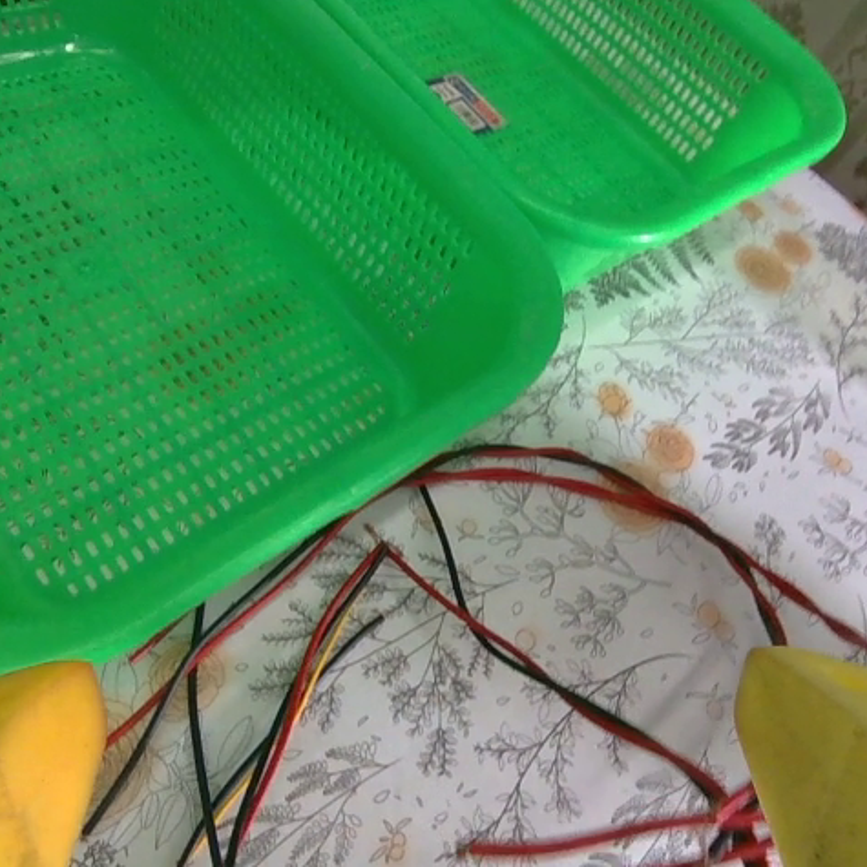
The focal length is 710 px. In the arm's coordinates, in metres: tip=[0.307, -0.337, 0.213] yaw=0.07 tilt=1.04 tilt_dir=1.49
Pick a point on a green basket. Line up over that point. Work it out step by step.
Green basket: at (170, 283)
Going straight down, the gripper lands at: (288, 811)
Offset right in the picture ≈ -0.076 m
Offset up in the picture ≈ 0.226 m
Picture right, in the arm's axes = (cos(yaw), sin(yaw)) = (cos(0.07), sin(0.07)) = (0.998, 0.070)
Picture up, in the arm's axes = (-sin(yaw), cos(yaw)) = (-0.070, 0.998)
Move = offset right × picture right + offset up × picture up = -0.076 × (0.998, 0.070) + 0.226 × (-0.070, 0.998) = (-0.092, 0.220) m
Target = tip + move = (0.307, -0.337) + (-0.092, 0.220) = (0.215, -0.117) m
Length of the move = √((-0.092)² + 0.220²) = 0.238 m
Lined up before the move (within 0.02 m)? 0.238 ≥ 0.02, so no
